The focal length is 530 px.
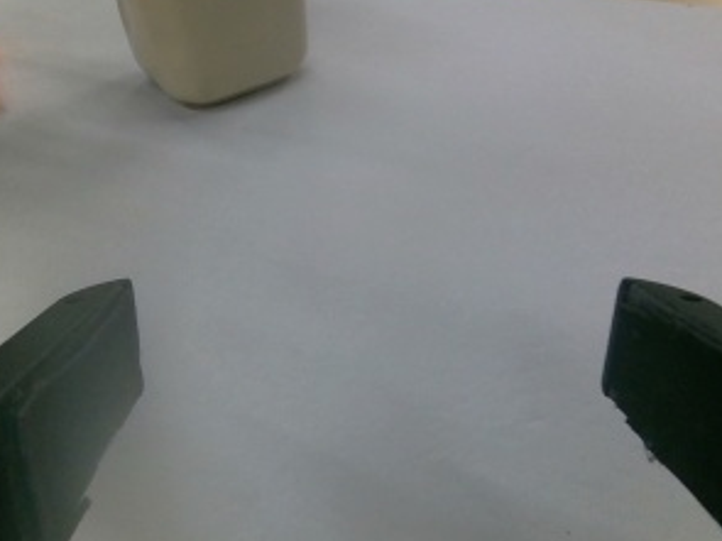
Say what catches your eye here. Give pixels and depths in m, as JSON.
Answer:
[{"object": "cup", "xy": [211, 28], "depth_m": 0.236}]

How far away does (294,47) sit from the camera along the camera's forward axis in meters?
0.27

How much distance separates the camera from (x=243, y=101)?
269 mm

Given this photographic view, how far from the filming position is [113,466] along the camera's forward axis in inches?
5.26

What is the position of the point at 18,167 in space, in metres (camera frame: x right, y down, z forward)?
(-0.158, -0.047, 0.233)

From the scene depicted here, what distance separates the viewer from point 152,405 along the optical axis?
0.15 m

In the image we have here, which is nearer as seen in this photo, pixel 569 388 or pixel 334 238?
pixel 569 388

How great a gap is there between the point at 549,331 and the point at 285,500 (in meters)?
0.09

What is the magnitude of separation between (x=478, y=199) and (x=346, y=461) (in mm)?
116

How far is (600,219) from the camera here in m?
0.20

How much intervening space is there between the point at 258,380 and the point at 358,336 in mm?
33

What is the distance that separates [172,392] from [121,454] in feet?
0.07

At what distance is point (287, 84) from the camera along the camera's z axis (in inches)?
11.04

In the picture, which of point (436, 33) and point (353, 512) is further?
point (436, 33)

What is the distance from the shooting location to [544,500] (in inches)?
5.02

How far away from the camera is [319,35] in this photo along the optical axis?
327 millimetres

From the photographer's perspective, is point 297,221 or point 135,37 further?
point 135,37

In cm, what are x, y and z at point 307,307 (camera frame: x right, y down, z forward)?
(-1.8, 1.2, 17.1)
